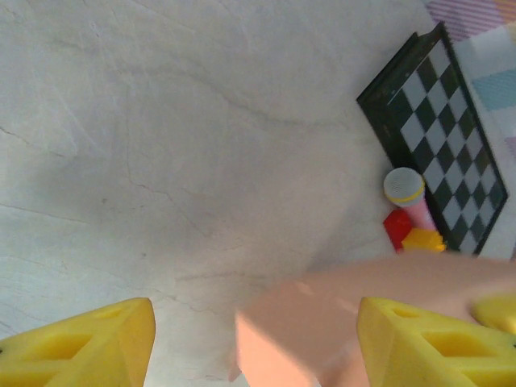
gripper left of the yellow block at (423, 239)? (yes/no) yes
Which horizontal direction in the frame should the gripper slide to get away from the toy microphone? left
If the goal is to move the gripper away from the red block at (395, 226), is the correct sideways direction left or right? left
